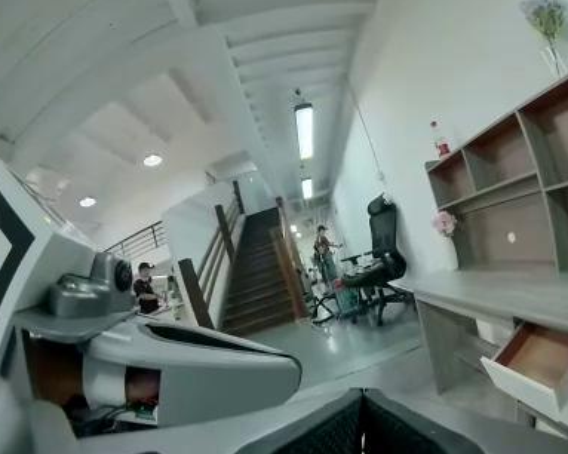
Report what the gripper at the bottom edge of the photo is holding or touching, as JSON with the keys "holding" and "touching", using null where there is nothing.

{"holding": null, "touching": null}

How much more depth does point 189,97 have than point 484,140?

2.87 meters

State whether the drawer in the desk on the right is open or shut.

Open

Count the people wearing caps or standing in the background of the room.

Two people

